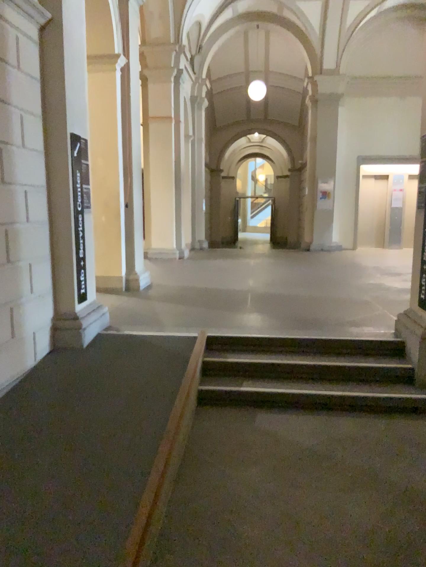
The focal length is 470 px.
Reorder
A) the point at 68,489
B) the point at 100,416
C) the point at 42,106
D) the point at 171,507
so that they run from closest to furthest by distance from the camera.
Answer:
the point at 68,489
the point at 171,507
the point at 100,416
the point at 42,106

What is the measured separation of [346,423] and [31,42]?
12.4 ft

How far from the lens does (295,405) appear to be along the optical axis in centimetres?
380

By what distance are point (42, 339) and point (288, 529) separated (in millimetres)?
2499

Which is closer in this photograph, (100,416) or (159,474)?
(159,474)

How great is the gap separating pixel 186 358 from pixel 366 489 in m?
1.70

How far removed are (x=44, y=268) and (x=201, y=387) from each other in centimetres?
167

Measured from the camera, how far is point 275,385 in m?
4.00

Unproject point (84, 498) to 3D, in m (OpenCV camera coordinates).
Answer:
(-0.61, 1.06, 2.28)

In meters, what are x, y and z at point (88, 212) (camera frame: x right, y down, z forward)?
(-1.16, -0.61, 4.47)

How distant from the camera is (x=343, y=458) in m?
3.03

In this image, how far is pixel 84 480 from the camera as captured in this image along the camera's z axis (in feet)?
7.87

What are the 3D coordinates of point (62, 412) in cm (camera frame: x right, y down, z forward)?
(-97, 87, 307)

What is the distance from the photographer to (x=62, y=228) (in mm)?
4184

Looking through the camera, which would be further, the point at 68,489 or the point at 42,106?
the point at 42,106

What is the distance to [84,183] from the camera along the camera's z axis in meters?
4.34

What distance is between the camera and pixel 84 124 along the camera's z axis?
4273 mm

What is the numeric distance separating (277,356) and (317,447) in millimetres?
1229

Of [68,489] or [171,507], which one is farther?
[171,507]

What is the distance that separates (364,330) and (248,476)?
225 centimetres

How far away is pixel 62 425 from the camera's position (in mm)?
2910

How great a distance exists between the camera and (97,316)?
4398 mm

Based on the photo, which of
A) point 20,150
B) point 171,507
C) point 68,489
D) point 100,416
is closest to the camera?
point 68,489
